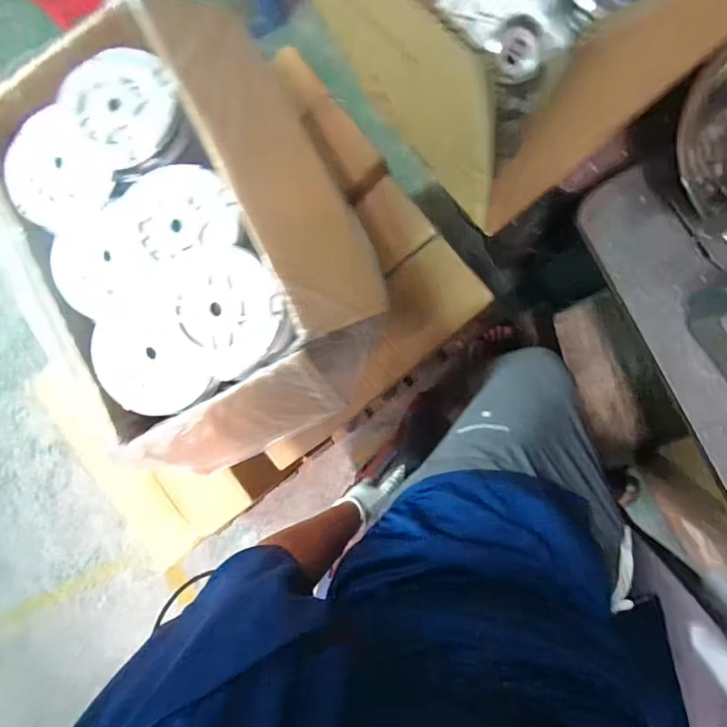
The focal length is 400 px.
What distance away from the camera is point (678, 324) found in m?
0.454

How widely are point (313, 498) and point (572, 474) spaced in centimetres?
95.3

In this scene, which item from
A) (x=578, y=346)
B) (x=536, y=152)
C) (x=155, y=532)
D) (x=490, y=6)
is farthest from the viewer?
(x=155, y=532)

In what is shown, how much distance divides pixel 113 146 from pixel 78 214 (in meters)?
0.088

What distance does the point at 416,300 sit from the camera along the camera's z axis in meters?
0.606

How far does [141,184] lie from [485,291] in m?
0.451

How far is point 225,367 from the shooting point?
0.456m

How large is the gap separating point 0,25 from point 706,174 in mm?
2181

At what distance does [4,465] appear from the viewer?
150.1cm

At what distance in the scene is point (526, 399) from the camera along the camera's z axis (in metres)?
0.495

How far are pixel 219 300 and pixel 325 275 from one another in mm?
118

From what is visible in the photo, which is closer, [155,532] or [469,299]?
[469,299]

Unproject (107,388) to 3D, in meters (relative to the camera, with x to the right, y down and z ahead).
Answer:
(-0.292, 0.029, 0.457)

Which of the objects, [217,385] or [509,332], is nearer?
[217,385]

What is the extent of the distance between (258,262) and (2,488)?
5.823ft

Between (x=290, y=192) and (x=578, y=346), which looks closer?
(x=290, y=192)

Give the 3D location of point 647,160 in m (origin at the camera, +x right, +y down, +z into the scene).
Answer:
(0.313, -0.224, 0.443)

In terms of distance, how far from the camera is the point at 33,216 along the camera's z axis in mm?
468

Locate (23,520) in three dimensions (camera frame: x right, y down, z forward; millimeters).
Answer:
(-1275, 588, 1503)

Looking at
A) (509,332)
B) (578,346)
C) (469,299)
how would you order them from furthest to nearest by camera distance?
(509,332) > (578,346) > (469,299)

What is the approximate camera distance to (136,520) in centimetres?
141.5

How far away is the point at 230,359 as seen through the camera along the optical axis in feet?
1.470

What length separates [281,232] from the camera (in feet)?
1.439
